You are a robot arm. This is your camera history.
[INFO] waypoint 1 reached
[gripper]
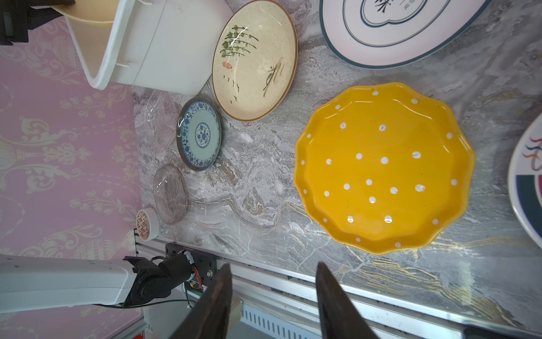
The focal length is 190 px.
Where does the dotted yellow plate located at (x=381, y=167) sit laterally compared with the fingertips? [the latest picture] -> right 0.140 m
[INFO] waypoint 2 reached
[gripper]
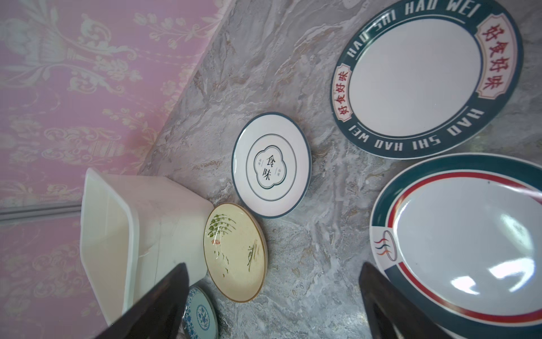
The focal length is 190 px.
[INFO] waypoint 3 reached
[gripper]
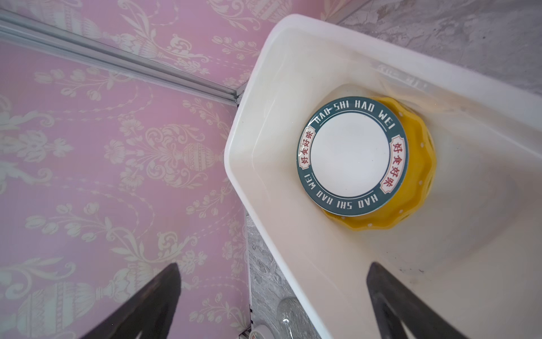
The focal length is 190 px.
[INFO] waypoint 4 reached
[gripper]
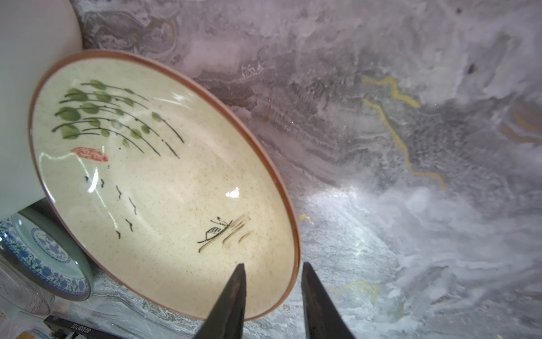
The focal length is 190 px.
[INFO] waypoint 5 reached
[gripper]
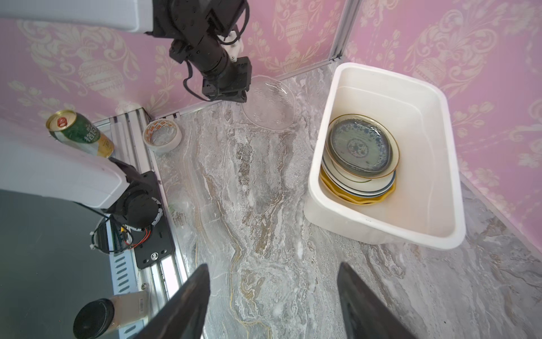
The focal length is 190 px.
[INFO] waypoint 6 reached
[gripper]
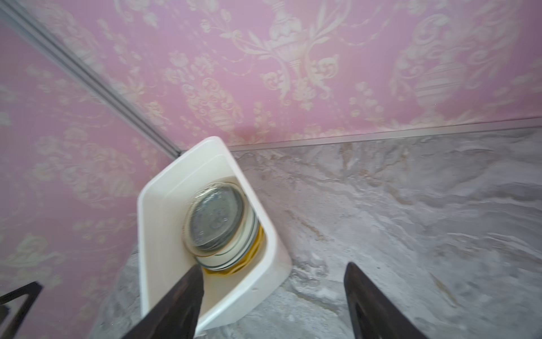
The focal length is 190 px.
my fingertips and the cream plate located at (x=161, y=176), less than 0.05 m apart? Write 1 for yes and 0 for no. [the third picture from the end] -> 0
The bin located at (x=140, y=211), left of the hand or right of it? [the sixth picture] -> left
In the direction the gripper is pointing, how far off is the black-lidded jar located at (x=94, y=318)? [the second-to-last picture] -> 0.084 m
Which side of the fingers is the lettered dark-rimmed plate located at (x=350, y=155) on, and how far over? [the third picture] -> right 0.132 m
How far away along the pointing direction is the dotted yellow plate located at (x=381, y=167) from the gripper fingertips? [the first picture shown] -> 0.152 m
